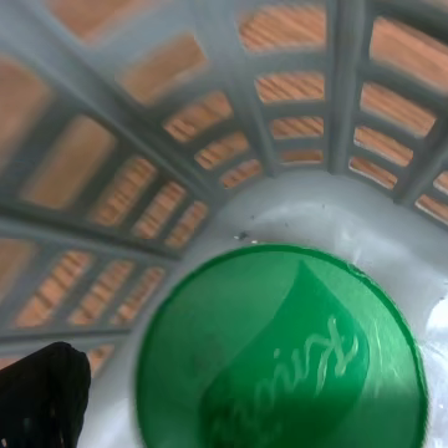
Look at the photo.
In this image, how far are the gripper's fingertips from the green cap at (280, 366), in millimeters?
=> 6 mm
